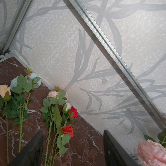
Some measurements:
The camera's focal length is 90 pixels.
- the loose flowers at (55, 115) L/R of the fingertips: left
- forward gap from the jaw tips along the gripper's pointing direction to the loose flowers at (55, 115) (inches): 10.7
